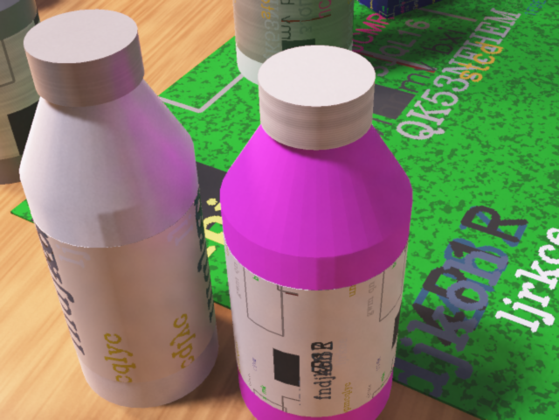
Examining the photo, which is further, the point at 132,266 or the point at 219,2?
the point at 219,2

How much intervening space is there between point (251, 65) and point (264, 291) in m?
0.24

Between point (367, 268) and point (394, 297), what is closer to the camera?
point (367, 268)

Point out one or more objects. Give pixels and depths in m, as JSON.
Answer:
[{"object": "bottle", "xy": [118, 212], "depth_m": 0.208}]

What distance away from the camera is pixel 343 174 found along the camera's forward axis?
19.3 centimetres

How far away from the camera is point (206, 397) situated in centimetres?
27.0

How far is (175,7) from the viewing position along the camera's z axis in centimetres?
50.8

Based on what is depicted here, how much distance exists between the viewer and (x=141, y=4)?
513 mm

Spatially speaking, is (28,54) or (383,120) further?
(383,120)

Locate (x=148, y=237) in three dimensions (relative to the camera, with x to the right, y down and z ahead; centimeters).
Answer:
(-3.8, 0.8, 21.8)

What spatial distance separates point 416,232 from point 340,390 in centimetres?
11.4

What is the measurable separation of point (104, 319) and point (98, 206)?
0.05m

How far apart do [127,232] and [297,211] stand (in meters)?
0.05

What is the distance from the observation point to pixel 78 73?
0.627 ft

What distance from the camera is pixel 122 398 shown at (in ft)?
0.87

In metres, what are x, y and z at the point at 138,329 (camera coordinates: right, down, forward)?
(-0.045, 0.038, 0.240)

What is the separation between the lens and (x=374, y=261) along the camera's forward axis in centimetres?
20.3

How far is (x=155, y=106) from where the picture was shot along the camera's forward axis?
8.41 inches
